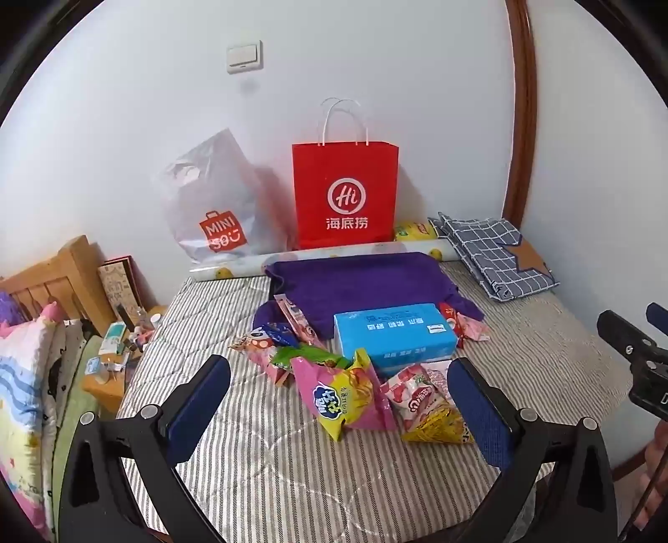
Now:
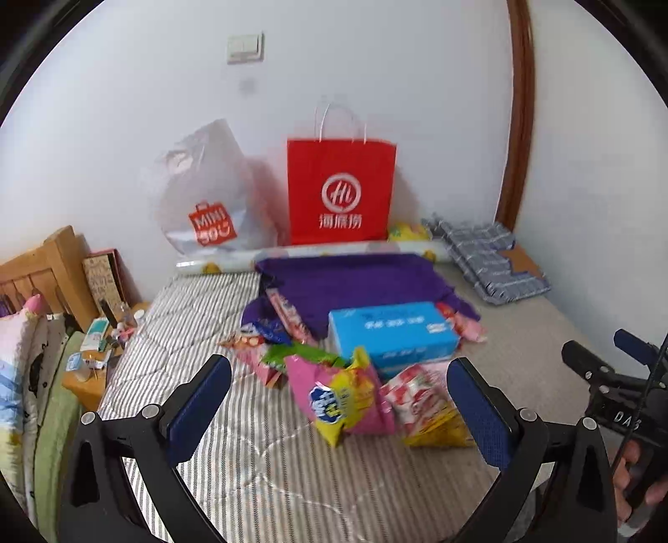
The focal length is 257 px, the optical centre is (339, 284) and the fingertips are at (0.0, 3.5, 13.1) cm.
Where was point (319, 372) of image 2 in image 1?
[321, 372]
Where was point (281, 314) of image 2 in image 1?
[289, 317]
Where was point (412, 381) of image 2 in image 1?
[411, 380]
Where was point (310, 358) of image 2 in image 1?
[315, 360]
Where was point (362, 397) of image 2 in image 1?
[361, 396]
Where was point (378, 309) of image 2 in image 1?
[381, 311]
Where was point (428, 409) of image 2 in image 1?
[426, 407]
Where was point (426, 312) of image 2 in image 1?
[427, 313]
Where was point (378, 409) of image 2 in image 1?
[377, 406]
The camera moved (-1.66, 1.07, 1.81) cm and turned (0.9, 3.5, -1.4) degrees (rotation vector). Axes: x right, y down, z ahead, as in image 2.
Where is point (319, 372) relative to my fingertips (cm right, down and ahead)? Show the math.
Same point in image 1: (321, 372)
Lens distortion: small
Corrected for the turn = (321, 372) rotated by (-0.9, -3.5, 1.4) degrees = (303, 376)
Shift in x = 303 − 319 = -16 px
Pixels from centre = 303 − 339 = -36 px
Depth = (focal length × move right − pixels from centre × move ahead) / shift = (257 × (-1.66) − (-36) × 1.81) / (-16) = (-426.62 − (-65.16)) / (-16) = -361.46 / (-16) = 22.6 cm
Right of the camera ≈ -1.9 cm
Down from the camera ≈ 8.0 cm
From the fingertips = (right, down, depth) − fingertips = (-1.9, 8.0, 22.6) − (0.0, 3.5, 13.1) = (-1.9, 4.5, 9.5) cm
Between the fingers? no
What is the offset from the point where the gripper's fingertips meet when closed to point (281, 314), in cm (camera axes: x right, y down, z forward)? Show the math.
Same point in image 1: (289, 317)
Lens distortion: small
Corrected for the turn = (289, 317) rotated by (-0.9, -3.5, 1.4) degrees = (272, 320)
Shift in x = 272 − 281 = -9 px, too small to triangulate
Estimated depth ≈ 31.8 cm
Right of the camera ≈ -7.4 cm
Down from the camera ≈ 3.8 cm
From the fingertips = (right, down, depth) − fingertips = (-7.4, 3.8, 31.8) − (0.0, 3.5, 13.1) = (-7.4, 0.3, 18.7) cm
Between the fingers? no
